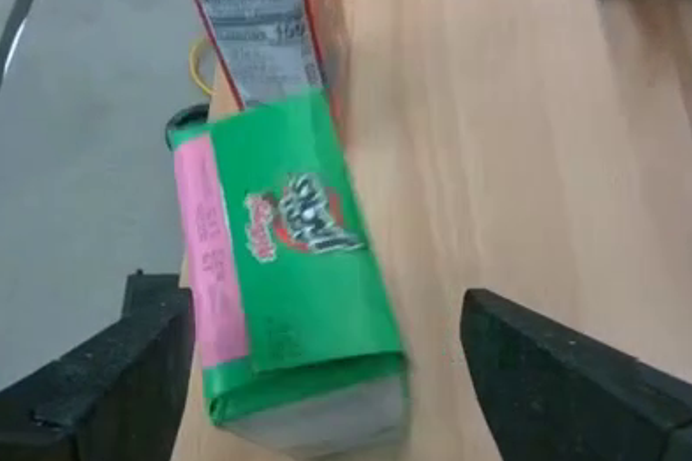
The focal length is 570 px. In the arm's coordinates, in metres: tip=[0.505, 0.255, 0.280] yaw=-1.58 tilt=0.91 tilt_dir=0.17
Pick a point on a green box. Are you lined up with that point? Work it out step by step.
Green box: pixel (300, 271)
Spot straight below the gripper: (332, 315)
Offset right in the picture ≈ -0.006 m
Offset up in the picture ≈ 0.010 m
Picture right, in the arm's axes = (cos(yaw), sin(yaw)) = (cos(-1.58), sin(-1.58)) = (-0.009, -1.000)
Picture up, in the arm's axes = (-sin(yaw), cos(yaw)) = (1.000, -0.009)
Move = offset right × picture right + offset up × picture up = -0.006 × (-0.009, -1.000) + 0.010 × (1.000, -0.009) = (0.010, 0.006) m
New position = tip + move = (0.505, 0.255) + (0.010, 0.006) = (0.515, 0.261) m
Length of the move = √(0.010² + 0.006²) = 0.012 m
Lined up (within 0.02 m)? 0.012 < 0.02, so yes
